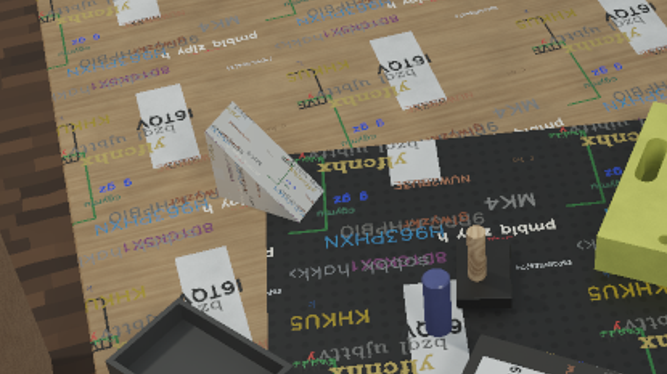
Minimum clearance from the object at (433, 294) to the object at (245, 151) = 16.5cm
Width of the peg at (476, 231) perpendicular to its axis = 1.5cm
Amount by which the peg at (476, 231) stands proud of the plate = 5.0cm
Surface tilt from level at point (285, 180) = 42 degrees
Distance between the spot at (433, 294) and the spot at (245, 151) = 24.0cm
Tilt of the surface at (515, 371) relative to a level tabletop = 0 degrees
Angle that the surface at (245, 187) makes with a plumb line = 0 degrees
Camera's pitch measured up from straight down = 48 degrees
